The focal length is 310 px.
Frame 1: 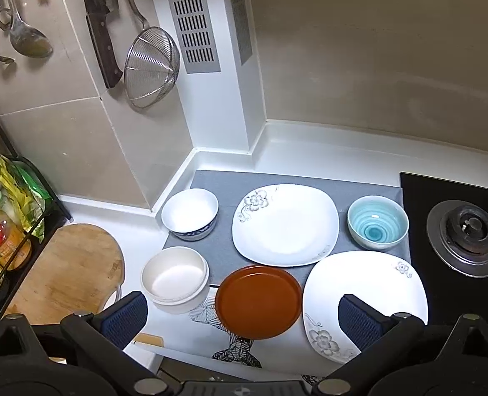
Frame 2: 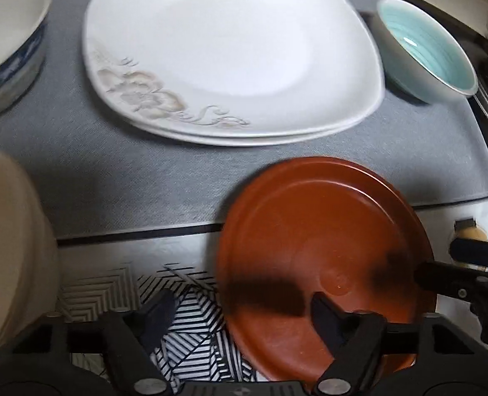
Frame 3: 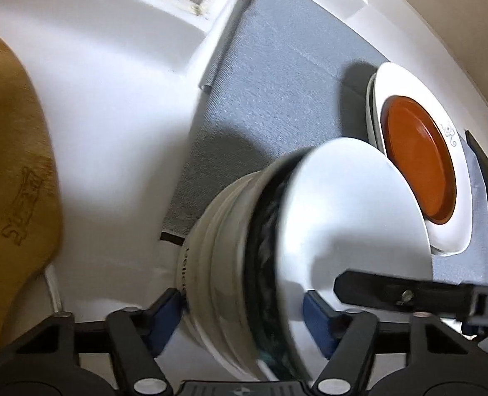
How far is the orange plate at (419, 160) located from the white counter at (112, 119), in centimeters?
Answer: 31.5 cm
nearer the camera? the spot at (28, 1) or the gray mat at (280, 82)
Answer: That would be the spot at (28, 1).
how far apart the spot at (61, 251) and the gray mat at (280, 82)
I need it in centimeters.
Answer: Roughly 20.2 cm.
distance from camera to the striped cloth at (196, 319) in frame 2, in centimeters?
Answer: Roughly 15.4 cm from the viewpoint.
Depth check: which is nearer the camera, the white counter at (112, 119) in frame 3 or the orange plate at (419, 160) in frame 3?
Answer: The nearer one is the white counter.
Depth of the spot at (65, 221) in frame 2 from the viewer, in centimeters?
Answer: It's about 15.6 cm away.
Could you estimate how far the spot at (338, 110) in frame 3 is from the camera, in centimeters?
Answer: The spot at (338, 110) in frame 3 sits about 27.7 cm away.
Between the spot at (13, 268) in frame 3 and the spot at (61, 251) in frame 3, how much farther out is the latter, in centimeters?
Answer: Something like 2.7 cm.
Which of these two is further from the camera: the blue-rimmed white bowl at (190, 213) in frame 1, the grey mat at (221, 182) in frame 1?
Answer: The grey mat, I'd say.
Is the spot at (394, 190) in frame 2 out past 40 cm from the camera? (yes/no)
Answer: no
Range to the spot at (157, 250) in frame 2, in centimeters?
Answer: 16.1 cm.
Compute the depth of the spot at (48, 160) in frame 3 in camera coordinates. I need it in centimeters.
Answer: I'd say 14.0 cm.
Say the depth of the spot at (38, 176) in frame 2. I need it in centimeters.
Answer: The depth is 16.0 cm.
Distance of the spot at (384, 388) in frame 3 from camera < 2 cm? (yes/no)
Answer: no
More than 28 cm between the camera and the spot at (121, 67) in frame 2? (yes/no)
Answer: no
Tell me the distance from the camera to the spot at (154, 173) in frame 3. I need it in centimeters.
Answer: About 18.2 cm.
